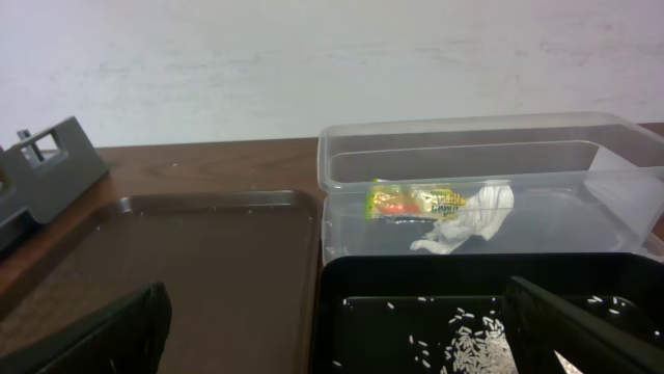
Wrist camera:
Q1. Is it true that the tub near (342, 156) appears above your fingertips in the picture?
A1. Yes.

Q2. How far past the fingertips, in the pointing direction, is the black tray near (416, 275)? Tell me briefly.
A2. 16.1 centimeters ahead.

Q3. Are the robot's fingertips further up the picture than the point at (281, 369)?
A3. Yes.

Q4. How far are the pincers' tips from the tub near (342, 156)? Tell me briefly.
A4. Looks like 29.8 centimeters.

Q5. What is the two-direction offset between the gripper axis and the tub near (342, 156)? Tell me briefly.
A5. Shift 1.4 centimeters right and 5.8 centimeters down.

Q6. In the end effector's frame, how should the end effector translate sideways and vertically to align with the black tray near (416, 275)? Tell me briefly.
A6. Go 7.5 centimeters right and 12.1 centimeters down.

